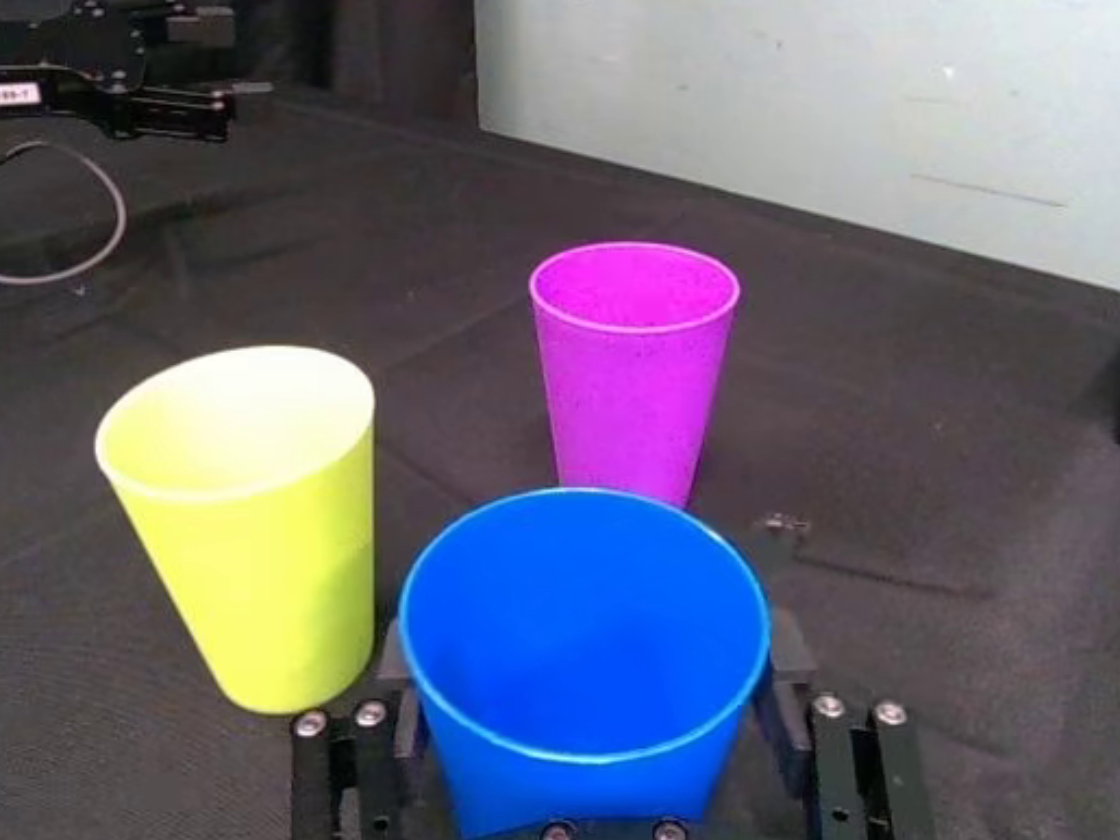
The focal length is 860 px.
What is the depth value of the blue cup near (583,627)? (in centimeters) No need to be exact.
18cm
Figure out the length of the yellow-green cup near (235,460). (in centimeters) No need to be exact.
9cm
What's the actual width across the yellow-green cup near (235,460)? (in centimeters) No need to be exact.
5cm
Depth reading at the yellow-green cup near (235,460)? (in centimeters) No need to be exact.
23cm
